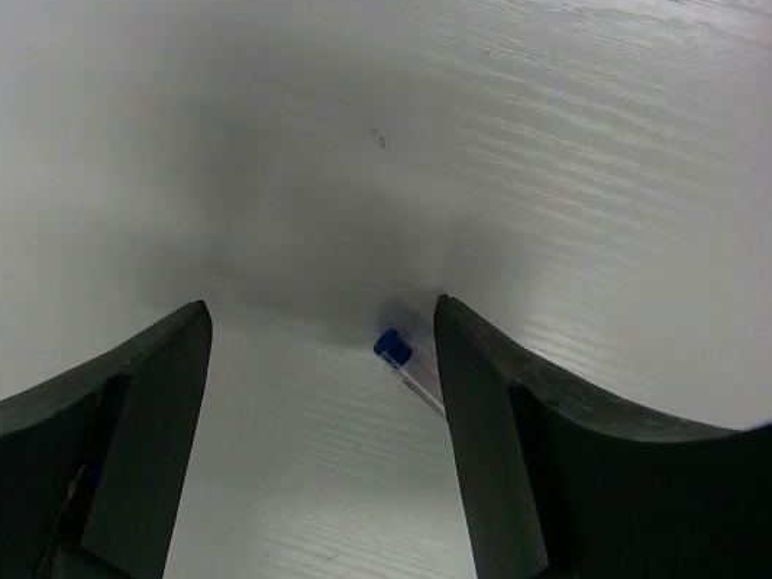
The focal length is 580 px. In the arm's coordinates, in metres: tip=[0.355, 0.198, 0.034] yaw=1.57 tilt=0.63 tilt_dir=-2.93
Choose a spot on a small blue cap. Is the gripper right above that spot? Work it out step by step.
Small blue cap: pixel (391, 348)
Going straight down, the gripper lands at: (327, 300)
Error right in the image ≈ 0.018 m
Error up in the image ≈ -0.012 m
Image right, in the arm's axes = (cos(yaw), sin(yaw)) = (cos(1.57), sin(1.57)) = (0.001, 1.000)
Image up, in the arm's axes = (-sin(yaw), cos(yaw)) = (-1.000, 0.001)
Move = error right · image right + error up · image up = 0.018 · (0.001, 1.000) + (-0.012) · (-1.000, 0.001) = (0.012, 0.018) m
New position = tip + move = (0.355, 0.198) + (0.012, 0.018) = (0.367, 0.216) m
Distance to move = √(0.012² + 0.018²) = 0.022 m
Lined up (within 0.02 m)? 0.022 ≥ 0.02, so no
